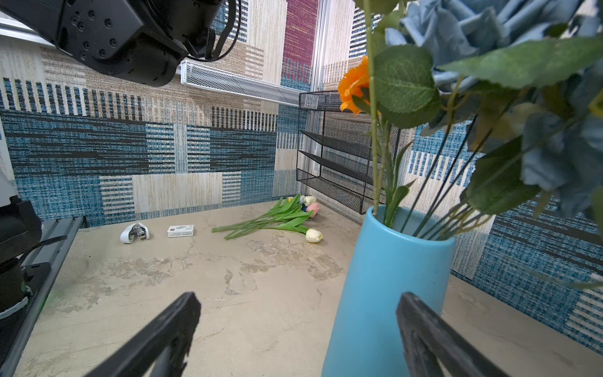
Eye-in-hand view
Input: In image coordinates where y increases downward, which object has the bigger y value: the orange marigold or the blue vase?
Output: the blue vase
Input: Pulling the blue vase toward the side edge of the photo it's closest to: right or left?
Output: right
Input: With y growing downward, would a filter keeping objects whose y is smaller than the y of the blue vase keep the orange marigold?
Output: yes
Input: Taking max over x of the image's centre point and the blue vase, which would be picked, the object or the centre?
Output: the object
